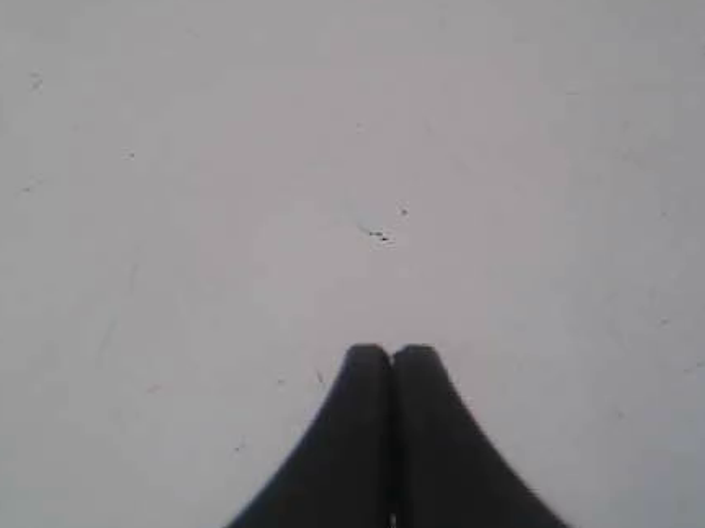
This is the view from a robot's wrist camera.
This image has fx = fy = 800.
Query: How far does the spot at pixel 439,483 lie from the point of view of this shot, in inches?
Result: It's about 3.2 inches away.
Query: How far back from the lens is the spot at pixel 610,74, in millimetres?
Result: I'd estimate 363 millimetres.
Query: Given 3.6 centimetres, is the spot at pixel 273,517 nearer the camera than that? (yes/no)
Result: no
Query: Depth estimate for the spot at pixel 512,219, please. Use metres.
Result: 0.316 metres or so.
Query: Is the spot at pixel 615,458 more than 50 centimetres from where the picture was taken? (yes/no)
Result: no
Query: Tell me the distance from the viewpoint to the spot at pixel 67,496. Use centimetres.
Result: Around 28.1 centimetres.
